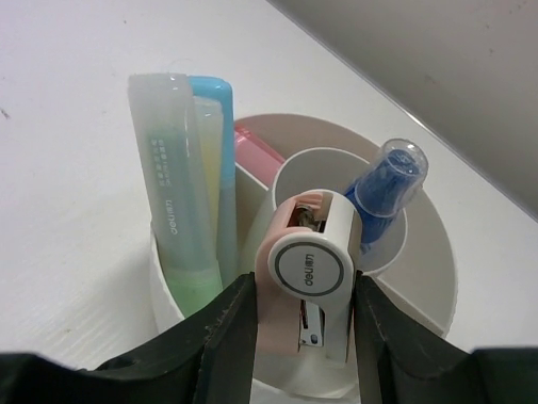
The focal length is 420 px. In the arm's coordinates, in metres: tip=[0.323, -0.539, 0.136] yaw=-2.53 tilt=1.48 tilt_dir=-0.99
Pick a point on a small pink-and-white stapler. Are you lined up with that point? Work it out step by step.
Small pink-and-white stapler: at (311, 270)
Spot straight below the gripper: (305, 287)
Gap right in the picture ≈ -0.006 m
Gap up in the picture ≈ -0.008 m, ignoring height (the point only appears above the landing spot because of the viewpoint)
Picture right, in the arm's axes = (cos(yaw), sin(yaw)) = (cos(-2.53), sin(-2.53)) = (-0.819, -0.574)
Picture up, in the arm's axes = (-sin(yaw), cos(yaw)) = (0.574, -0.819)
Move = gap right * picture right + gap up * picture up = -0.006 * (-0.819, -0.574) + (-0.008) * (0.574, -0.819) = (0.000, 0.010) m
Goal = tip + move = (0.323, -0.539) + (0.000, 0.010) = (0.323, -0.529) m
Distance to move = sqrt(0.000^2 + 0.010^2) = 0.010 m
Lined up (within 0.02 m)? 0.010 < 0.02, so yes
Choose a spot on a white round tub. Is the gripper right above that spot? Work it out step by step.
White round tub: at (440, 268)
Spot straight below the gripper: (305, 287)
Gap right in the picture ≈ 0.085 m
Gap up in the picture ≈ 0.042 m
Picture right, in the arm's axes = (cos(yaw), sin(yaw)) = (cos(-2.53), sin(-2.53)) = (-0.819, -0.574)
Picture up, in the arm's axes = (-sin(yaw), cos(yaw)) = (0.574, -0.819)
Move = gap right * picture right + gap up * picture up = 0.085 * (-0.819, -0.574) + 0.042 * (0.574, -0.819) = (-0.046, -0.083) m
Goal = tip + move = (0.323, -0.539) + (-0.046, -0.083) = (0.277, -0.622) m
Distance to move = sqrt((-0.046)^2 + (-0.083)^2) = 0.095 m
Lined up (within 0.02 m)? 0.095 >= 0.02, so no
